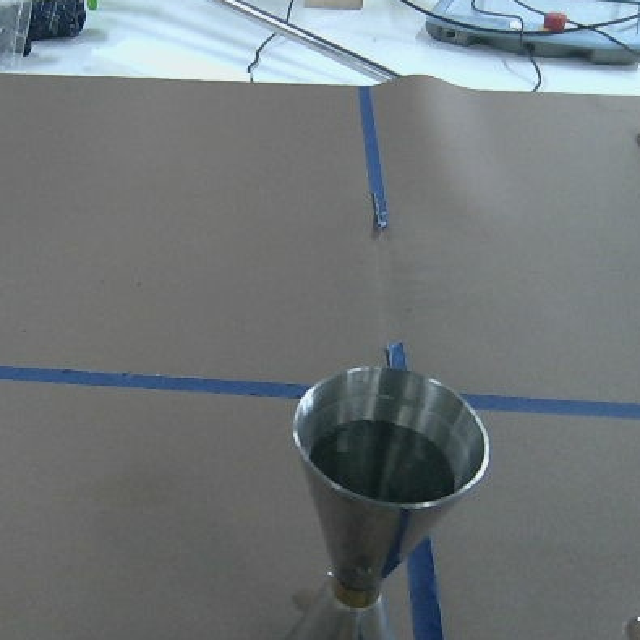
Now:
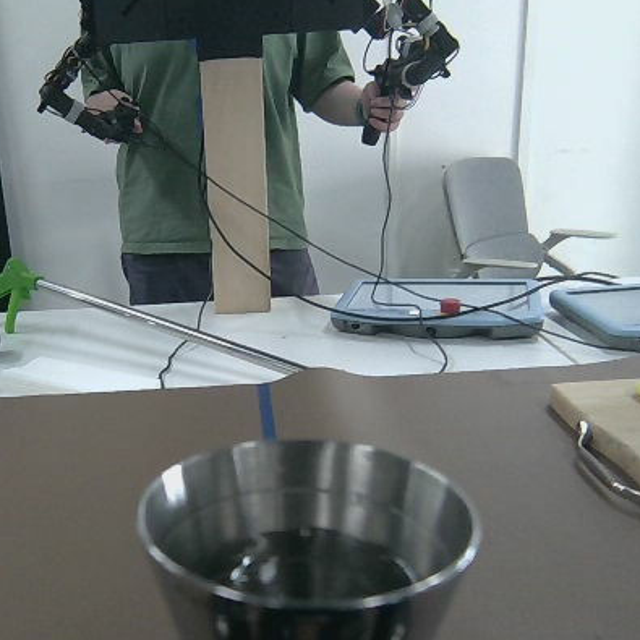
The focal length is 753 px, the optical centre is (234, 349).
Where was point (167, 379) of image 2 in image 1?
[256, 74]
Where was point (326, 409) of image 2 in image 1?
[425, 117]
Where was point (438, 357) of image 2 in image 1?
[531, 76]
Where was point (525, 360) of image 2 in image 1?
[620, 87]
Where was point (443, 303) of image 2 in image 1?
[548, 17]
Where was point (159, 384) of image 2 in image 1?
[249, 78]
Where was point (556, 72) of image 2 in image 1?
out of view
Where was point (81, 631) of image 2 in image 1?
[216, 281]
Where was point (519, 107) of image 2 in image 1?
out of view
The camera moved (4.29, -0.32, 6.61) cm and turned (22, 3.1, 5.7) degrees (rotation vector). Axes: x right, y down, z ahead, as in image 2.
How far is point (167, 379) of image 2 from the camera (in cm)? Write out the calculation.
Match in image 1: (256, 74)
Lens distortion: small
Without the rotation = (256, 74) rotated by (-22, -3.1, -5.7) degrees = (203, 375)
Shift in x = 203 - 167 = 36 px
Pixels from centre = 203 - 234 = -31 px
Depth = (focal length * move right - pixels from centre * move ahead) / shift = (753 * 4.29 - (-31) * 6.61) / 36 = (3230.37 - (-204.91)) / 36 = 3435.28 / 36 = 95.4 cm
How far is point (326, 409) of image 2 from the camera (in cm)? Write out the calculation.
Match in image 1: (425, 117)
Lens distortion: small
Without the rotation = (425, 117) rotated by (-22, -3.1, -5.7) degrees = (366, 399)
Shift in x = 366 - 326 = 40 px
Pixels from centre = 366 - 234 = 132 px
Depth = (focal length * move right - pixels from centre * move ahead) / shift = (753 * 4.29 - 132 * 6.61) / 40 = (3230.37 - 872.52) / 40 = 2357.85 / 40 = 58.9 cm
